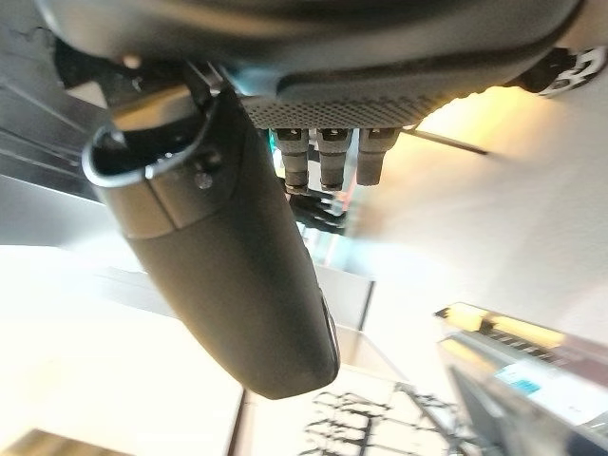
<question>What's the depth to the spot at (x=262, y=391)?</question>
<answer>97 millimetres</answer>
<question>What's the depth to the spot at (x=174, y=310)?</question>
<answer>73 millimetres</answer>
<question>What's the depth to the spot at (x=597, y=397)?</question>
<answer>247 millimetres</answer>
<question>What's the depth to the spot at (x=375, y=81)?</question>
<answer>64 millimetres</answer>
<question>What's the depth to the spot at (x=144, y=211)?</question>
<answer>57 millimetres</answer>
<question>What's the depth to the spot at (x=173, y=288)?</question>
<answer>67 millimetres</answer>
